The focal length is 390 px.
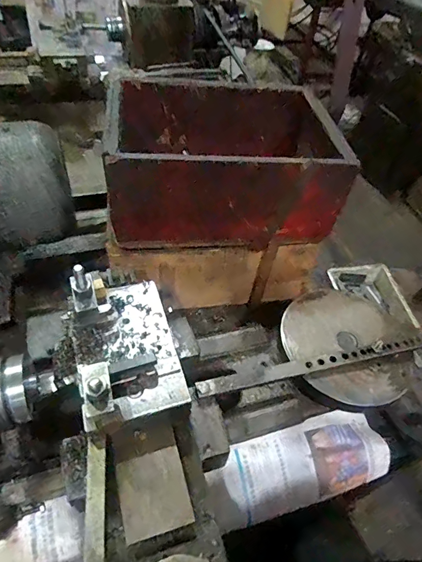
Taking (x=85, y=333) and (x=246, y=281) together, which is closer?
(x=85, y=333)

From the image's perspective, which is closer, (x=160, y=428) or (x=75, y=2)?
(x=160, y=428)

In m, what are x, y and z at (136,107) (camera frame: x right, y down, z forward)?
(-0.124, -0.292, 0.660)

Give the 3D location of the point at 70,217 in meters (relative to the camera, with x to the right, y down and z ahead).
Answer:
(-0.224, -0.102, 0.629)

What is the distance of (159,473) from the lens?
416 mm

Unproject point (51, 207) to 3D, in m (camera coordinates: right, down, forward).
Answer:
(-0.242, -0.112, 0.597)

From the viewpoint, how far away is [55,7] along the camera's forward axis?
7.340ft

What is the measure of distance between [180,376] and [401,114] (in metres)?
2.448

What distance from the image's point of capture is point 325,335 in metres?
0.571

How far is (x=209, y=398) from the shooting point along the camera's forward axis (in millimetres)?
490

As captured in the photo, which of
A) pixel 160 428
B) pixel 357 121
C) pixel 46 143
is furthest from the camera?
pixel 357 121

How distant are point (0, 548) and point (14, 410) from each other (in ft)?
0.763

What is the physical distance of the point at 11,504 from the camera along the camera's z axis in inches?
16.54

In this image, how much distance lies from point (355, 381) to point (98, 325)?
0.342 m

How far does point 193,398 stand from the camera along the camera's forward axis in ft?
1.591

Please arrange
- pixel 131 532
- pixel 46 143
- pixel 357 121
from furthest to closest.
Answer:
1. pixel 357 121
2. pixel 46 143
3. pixel 131 532

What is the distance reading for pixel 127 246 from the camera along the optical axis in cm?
60.1

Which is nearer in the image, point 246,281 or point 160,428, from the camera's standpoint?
point 160,428

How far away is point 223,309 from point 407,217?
2.058 metres

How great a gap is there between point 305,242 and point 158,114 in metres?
0.336

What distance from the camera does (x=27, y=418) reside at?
0.379m

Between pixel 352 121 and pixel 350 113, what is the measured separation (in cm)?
5.2

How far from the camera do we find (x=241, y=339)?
56.9cm
